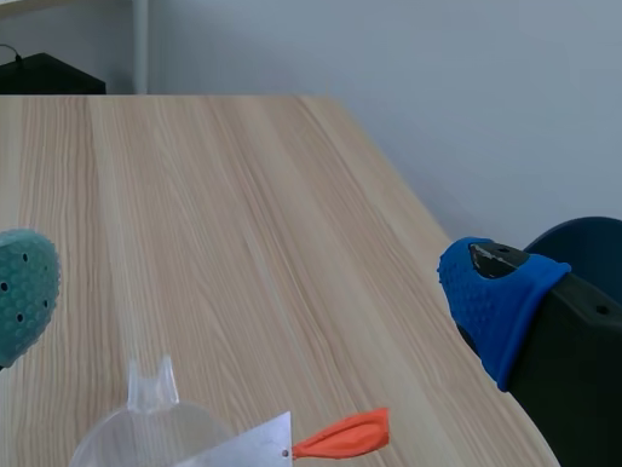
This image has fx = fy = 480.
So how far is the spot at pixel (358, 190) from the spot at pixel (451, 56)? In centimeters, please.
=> 40.8 centimeters
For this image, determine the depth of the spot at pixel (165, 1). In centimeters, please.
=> 132.5 centimeters
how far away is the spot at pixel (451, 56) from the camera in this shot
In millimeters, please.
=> 872 millimeters
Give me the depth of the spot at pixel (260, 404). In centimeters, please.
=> 38.4 centimeters
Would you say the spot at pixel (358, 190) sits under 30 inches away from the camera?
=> Yes
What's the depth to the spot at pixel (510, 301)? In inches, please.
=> 3.6 inches
